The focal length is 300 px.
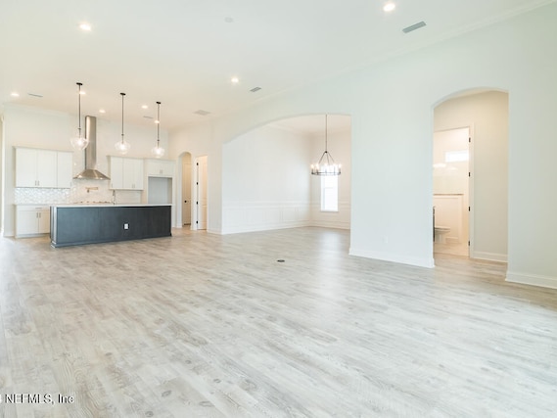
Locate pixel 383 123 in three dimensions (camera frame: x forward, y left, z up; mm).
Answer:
(5312, -1860, 1514)

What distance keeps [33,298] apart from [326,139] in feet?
32.0

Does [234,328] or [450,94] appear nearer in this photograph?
[234,328]

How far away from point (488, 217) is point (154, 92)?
758cm

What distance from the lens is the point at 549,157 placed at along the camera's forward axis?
3735mm

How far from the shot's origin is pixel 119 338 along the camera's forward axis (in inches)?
92.9

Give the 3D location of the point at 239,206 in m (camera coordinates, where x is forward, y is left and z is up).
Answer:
(9.63, 1.27, 0.10)

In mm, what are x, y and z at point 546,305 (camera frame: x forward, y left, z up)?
(3123, -2798, -1011)

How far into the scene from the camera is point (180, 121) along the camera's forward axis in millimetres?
9931

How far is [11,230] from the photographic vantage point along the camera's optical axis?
8.29m

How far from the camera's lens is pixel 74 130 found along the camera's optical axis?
9144 mm

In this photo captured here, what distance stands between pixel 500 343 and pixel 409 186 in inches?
122

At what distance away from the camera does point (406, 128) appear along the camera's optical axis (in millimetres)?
5043

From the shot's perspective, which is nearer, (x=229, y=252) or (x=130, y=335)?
(x=130, y=335)

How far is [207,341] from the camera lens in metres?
2.33

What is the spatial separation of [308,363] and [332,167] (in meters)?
9.49

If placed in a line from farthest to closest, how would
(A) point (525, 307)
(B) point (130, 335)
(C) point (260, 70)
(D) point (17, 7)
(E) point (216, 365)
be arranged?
(C) point (260, 70) > (D) point (17, 7) > (A) point (525, 307) > (B) point (130, 335) > (E) point (216, 365)

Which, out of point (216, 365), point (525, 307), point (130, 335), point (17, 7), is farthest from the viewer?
point (17, 7)

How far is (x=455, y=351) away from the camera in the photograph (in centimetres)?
218

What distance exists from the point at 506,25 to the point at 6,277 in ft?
24.9

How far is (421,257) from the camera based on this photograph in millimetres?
4927

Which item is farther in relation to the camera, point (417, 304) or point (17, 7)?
point (17, 7)

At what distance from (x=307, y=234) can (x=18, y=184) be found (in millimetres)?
8152
